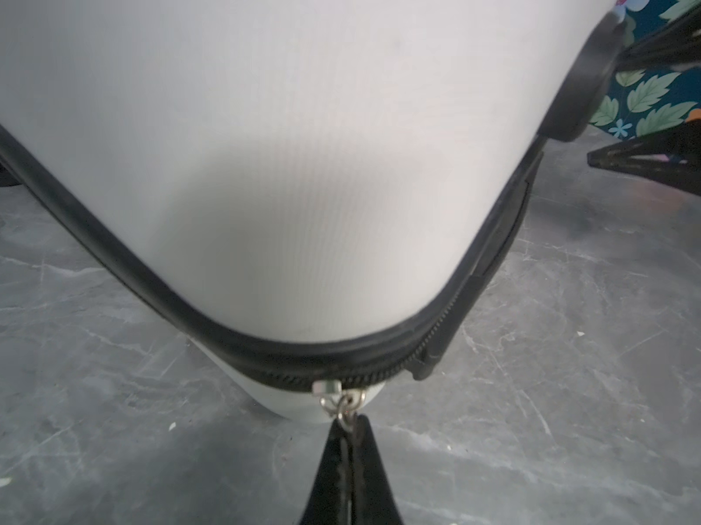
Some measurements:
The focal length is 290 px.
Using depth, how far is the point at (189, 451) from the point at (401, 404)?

119 mm

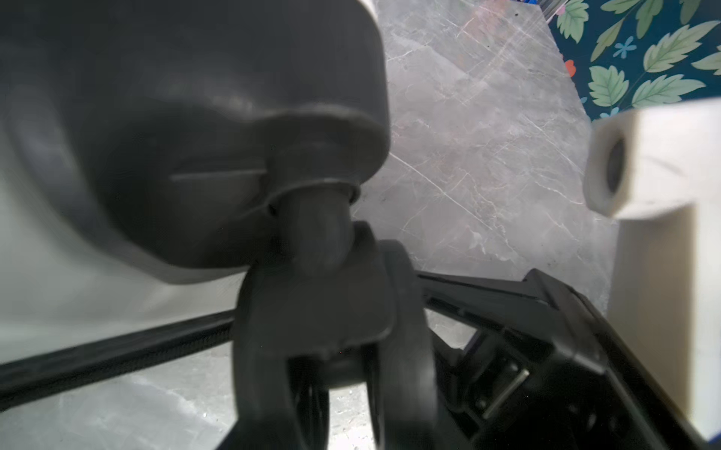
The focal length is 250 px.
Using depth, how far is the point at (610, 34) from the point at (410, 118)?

428 mm

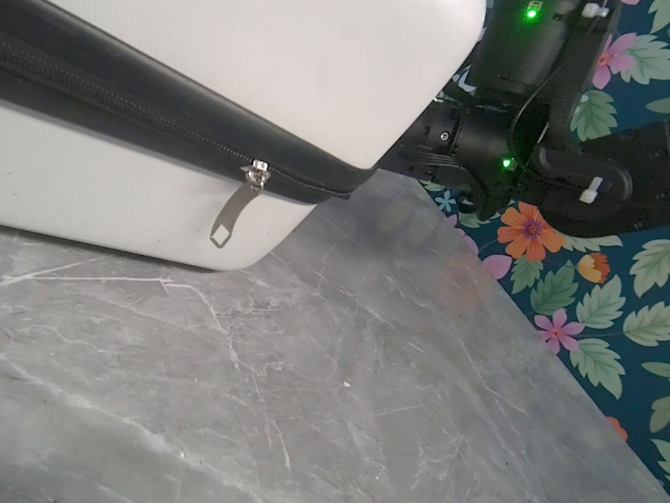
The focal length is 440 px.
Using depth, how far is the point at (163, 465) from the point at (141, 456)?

11 mm

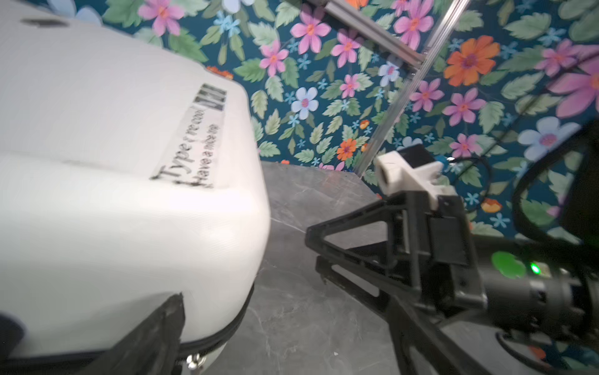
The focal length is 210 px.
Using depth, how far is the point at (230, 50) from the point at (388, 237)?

506 mm

